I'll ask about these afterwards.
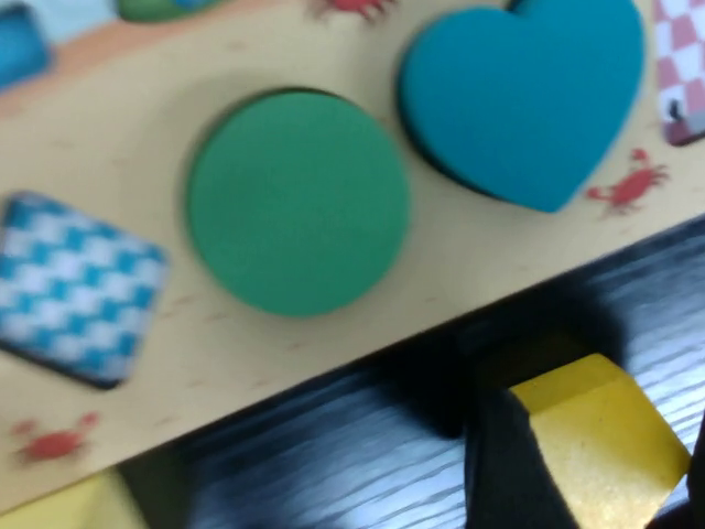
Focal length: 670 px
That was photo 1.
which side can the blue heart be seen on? right
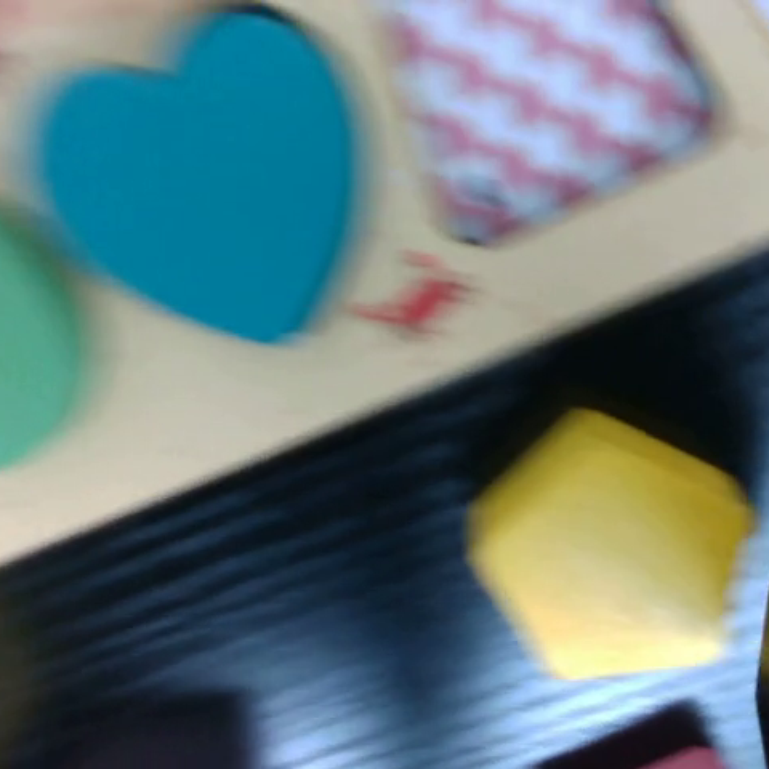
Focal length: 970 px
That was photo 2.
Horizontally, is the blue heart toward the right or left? left
